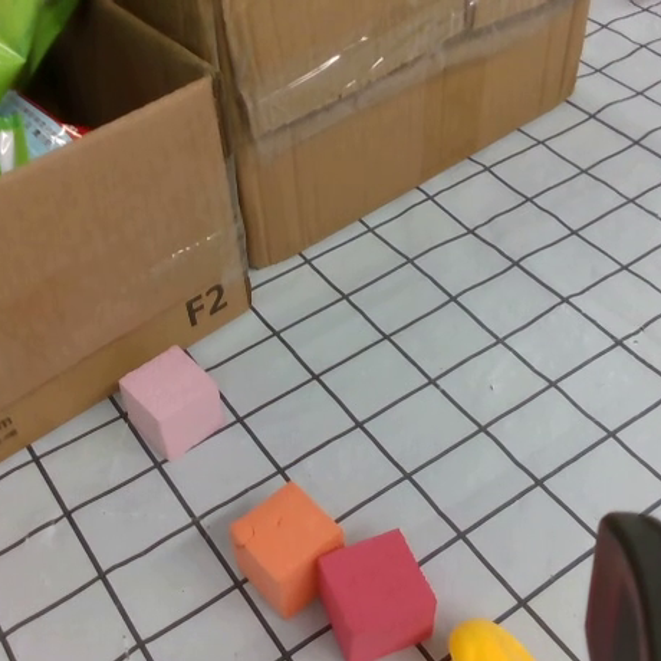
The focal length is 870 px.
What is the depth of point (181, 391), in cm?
43.2
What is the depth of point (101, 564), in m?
0.41
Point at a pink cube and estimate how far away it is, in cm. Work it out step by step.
Pixel: (171, 398)
Endpoints: (145, 363), (200, 441)
Size in pixels = √((200 - 145)² + (441 - 363)²) = 95 px
True size ≈ 4.9 cm
Distance from the camera = focal length · true size / size in pixels = 870 · 4.9 / 95 = 44.9 cm
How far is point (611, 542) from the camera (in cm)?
10.6
